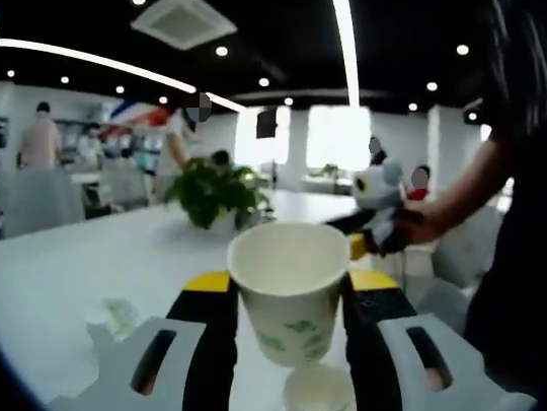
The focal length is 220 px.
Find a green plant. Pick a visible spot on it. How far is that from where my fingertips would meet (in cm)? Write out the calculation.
Where the fingertips would meet: pixel (280, 263), depth ≈ 12.4 cm
Green plant: pixel (209, 191), depth ≈ 67.0 cm
Forward = object depth − fingertip depth = 67.0 − 12.4 = 54.6 cm
Right of the fingertips ≈ -24.2 cm
Down from the fingertips ≈ -1.4 cm
Total distance = √(forward² + right² + down²) = √(54.6² + (-24.2)² + (-1.4)²) = 59.7 cm
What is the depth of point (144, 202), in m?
2.204
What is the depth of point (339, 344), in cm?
29.5
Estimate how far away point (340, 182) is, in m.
3.149
